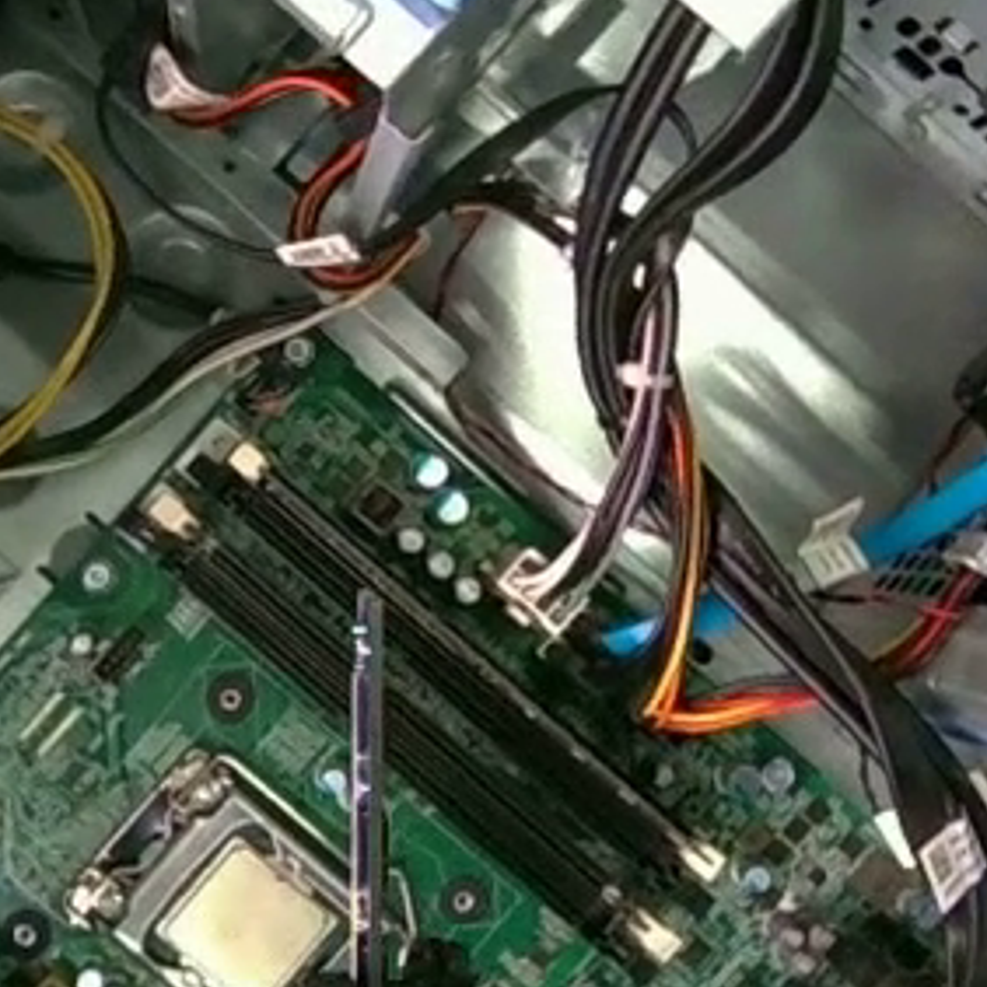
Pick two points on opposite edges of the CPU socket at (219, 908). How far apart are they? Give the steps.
True span ≈ 4.9 cm
Opposite edges: (167, 979), (291, 814)
Apparent span = sqrt((291 - 167)^2 + (979 - 814)^2) = 206 px
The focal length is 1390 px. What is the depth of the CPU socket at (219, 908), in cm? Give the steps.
Distance = focal length * true span / apparent span = 1390 * 4.9 / 206 = 33.1 cm
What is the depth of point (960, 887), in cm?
26.7
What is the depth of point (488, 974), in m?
0.336
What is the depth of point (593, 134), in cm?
29.5
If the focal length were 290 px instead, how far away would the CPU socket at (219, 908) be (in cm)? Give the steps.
Distance = focal length * true span / apparent span = 290 * 4.9 / 206 = 6.9 cm
